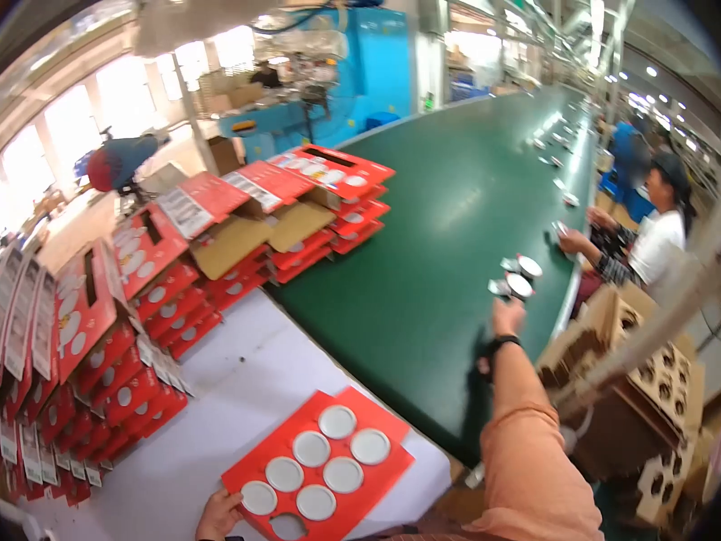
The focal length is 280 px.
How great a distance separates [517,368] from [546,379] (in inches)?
7.32

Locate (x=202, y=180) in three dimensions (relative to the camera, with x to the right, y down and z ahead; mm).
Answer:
(-463, -270, 690)

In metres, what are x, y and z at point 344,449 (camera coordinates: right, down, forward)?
(-0.028, 0.341, 0.449)

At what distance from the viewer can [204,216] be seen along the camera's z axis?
1.777 feet

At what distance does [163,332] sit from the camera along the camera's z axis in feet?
1.703

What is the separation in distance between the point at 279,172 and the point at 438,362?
68.6 cm

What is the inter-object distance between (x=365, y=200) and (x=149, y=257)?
577mm

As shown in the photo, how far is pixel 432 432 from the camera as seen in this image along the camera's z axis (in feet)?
1.598

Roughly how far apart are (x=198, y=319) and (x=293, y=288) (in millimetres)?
278

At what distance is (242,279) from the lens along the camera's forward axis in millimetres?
720

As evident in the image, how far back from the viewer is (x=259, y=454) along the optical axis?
43.7 cm

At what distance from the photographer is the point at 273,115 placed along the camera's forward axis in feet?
6.342

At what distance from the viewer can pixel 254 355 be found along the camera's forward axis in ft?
2.099

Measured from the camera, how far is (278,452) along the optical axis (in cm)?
44.2

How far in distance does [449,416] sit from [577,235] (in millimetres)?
787

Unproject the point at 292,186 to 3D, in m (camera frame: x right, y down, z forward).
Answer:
(-0.180, -0.224, 0.698)

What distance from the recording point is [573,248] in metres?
0.771
